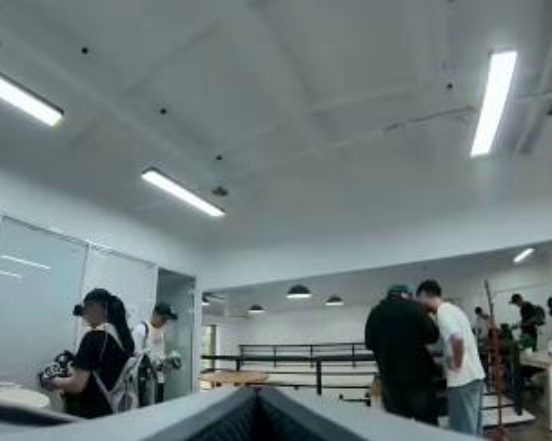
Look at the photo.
**Question:** Camera-to-surface at (x=195, y=107) range?
**Answer:** Around 2.89 metres.

**Question:** Camera-to-surface at (x=454, y=423) range?
**Answer:** Around 1.45 metres.

**Question:** Camera-to-surface at (x=69, y=273) range?
**Answer:** Around 2.54 metres.

